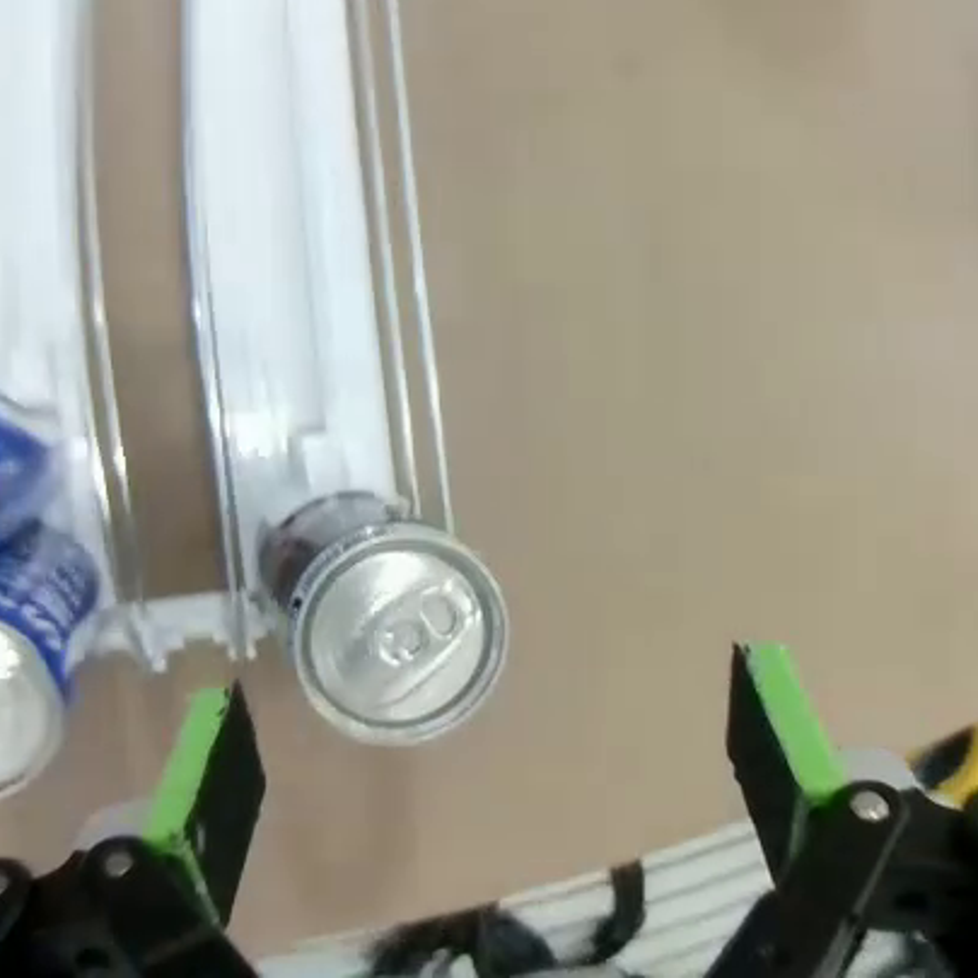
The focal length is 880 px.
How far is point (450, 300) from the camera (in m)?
0.37
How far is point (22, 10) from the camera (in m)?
0.31
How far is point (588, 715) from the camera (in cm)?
38.7
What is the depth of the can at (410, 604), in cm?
21.9
